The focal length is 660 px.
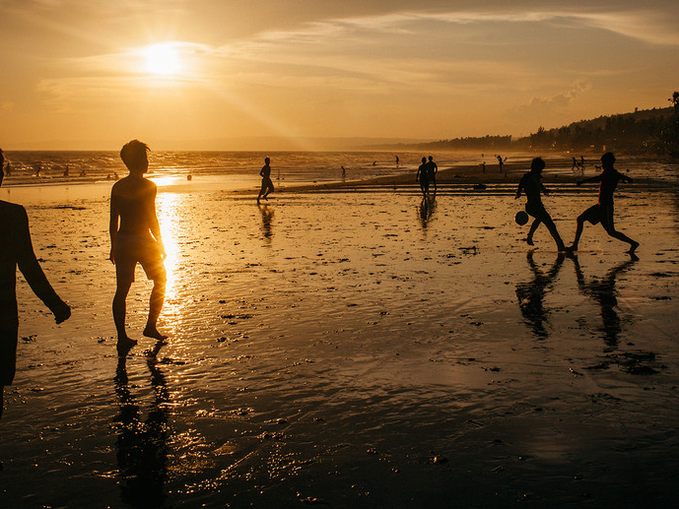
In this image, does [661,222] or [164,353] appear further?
[661,222]

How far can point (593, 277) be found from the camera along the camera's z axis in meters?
10.6

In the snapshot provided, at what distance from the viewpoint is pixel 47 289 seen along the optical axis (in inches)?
197

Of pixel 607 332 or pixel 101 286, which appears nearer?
pixel 607 332

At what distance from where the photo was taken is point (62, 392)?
237 inches

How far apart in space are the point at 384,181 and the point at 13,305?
43443 mm

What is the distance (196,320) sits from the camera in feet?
28.3

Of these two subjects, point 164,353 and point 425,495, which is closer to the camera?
point 425,495

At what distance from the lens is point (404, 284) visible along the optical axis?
10.5 metres

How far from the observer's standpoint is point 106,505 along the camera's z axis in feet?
12.9

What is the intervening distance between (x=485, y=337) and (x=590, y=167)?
6137cm

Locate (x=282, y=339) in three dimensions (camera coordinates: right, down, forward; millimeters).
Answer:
(-643, 965, 7541)

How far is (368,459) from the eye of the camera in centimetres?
435

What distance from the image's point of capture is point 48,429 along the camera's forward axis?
5155 millimetres

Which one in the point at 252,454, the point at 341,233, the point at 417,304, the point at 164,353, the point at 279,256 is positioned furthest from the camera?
the point at 341,233

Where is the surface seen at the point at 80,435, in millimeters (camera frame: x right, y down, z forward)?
(-1896, 1334, 4997)

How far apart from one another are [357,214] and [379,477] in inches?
782

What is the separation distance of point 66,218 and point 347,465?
24419mm

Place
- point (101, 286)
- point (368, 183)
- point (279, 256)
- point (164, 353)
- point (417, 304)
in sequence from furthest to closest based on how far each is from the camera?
point (368, 183) → point (279, 256) → point (101, 286) → point (417, 304) → point (164, 353)

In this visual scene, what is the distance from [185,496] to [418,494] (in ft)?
4.53

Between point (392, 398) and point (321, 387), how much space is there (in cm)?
69

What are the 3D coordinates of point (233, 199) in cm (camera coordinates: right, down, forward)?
(-555, -290, 3503)

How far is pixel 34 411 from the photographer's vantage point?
5583 mm
